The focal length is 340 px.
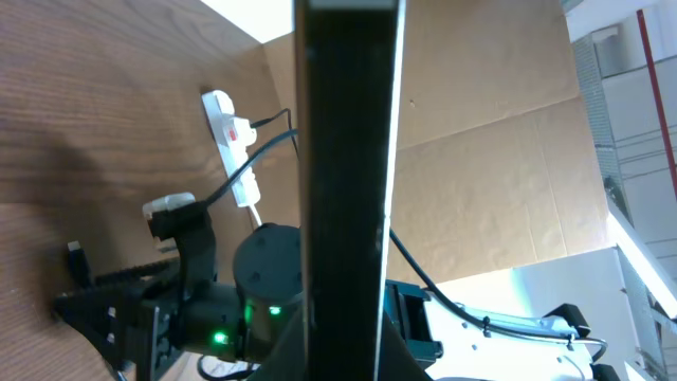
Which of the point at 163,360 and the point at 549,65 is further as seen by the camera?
the point at 549,65

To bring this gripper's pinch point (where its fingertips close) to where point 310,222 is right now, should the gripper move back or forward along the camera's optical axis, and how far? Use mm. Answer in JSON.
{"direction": "back", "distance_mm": 45}

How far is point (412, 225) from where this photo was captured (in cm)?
100.3

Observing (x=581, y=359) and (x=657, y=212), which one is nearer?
(x=581, y=359)

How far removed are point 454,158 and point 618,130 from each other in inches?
106.44

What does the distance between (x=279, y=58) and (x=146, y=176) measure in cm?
69.4

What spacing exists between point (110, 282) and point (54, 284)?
3.9 centimetres

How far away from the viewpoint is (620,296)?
3.27 metres

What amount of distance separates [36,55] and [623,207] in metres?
3.66

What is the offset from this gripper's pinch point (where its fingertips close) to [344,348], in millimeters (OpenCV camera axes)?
(1, -7, -37)

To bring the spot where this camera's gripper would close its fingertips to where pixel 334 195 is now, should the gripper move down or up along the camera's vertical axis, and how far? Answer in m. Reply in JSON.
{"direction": "up", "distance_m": 0.033}

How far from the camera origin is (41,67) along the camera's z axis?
0.32m

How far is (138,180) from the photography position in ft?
1.30

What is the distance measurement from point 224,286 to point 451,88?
0.83 metres

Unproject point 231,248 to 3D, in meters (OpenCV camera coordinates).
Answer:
(-0.177, 0.091, 0.552)

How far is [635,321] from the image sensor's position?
320.9 cm

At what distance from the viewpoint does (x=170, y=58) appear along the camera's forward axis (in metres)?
0.53

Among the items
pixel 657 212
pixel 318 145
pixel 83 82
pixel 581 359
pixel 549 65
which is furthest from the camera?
pixel 657 212

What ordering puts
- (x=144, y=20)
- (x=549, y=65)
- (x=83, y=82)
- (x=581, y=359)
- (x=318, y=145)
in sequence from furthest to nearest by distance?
(x=549, y=65) > (x=144, y=20) > (x=83, y=82) > (x=581, y=359) > (x=318, y=145)

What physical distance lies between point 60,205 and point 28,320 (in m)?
0.10

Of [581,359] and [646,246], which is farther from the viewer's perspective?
[646,246]

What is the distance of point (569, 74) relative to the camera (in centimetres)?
86.6

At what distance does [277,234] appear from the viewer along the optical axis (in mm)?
227

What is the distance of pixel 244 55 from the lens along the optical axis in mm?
844

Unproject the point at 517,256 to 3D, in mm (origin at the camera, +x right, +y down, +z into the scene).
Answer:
(490, 182, 949)

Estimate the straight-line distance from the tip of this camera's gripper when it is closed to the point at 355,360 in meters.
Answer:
0.04

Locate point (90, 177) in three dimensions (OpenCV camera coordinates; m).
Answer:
(-0.248, -0.014, 0.337)
